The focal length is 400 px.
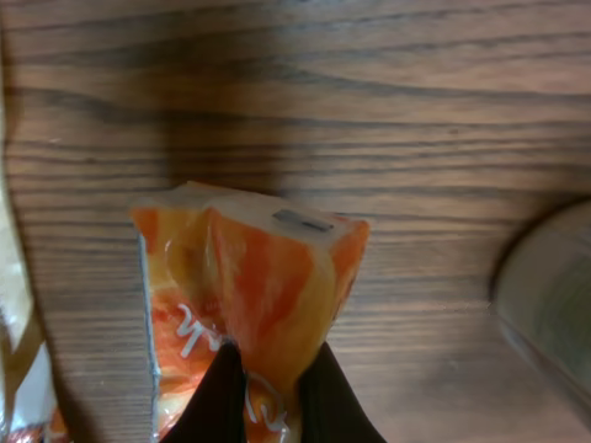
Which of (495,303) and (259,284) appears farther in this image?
(495,303)

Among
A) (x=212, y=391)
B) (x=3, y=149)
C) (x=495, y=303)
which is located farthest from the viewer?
(x=495, y=303)

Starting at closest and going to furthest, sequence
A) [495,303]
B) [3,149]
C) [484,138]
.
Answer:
[3,149] → [484,138] → [495,303]

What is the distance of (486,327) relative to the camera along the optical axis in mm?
165

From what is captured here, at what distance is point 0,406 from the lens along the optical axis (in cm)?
12.4

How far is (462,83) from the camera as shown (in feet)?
0.39

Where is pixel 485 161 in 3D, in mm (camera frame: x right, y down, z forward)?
(60, -19, 132)

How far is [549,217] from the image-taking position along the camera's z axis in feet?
0.48

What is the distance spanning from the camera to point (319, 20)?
0.352 feet

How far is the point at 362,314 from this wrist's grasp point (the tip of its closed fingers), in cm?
6.8

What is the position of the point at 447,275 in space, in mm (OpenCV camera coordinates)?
(55, 19, 150)

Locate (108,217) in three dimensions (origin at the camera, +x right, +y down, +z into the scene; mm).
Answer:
(-59, -1, 123)

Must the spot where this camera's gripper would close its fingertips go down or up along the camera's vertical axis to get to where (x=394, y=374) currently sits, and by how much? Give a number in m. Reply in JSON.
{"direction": "down", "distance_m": 0.030}

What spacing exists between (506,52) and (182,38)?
91 mm

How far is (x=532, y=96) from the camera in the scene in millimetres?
125

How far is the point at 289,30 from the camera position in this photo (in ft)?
0.35

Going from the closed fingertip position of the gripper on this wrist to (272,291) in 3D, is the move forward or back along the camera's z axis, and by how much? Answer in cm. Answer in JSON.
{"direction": "back", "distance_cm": 1.7}

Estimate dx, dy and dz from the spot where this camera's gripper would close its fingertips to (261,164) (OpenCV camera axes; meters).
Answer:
(-0.002, -0.052, 0.028)

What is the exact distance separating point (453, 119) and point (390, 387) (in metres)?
0.11

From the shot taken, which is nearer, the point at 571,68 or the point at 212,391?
the point at 212,391

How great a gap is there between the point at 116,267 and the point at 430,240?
108 mm

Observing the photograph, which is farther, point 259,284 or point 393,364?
point 393,364

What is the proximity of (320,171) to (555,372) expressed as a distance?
9.2cm

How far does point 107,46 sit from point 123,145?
0.089 ft

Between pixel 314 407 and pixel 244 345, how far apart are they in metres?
0.02

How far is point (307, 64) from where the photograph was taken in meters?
0.11

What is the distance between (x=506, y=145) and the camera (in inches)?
5.15
